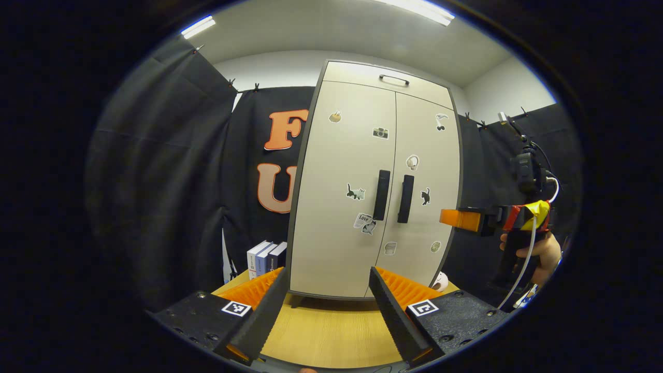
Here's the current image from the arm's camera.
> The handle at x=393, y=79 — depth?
45.8 centimeters.
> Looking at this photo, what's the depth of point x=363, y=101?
46.0 centimeters.
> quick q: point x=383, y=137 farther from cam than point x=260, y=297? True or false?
True.
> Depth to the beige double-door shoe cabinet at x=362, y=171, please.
45.6 centimeters.
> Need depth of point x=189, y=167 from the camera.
63.2 centimeters.
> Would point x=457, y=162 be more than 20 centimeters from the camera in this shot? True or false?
True.
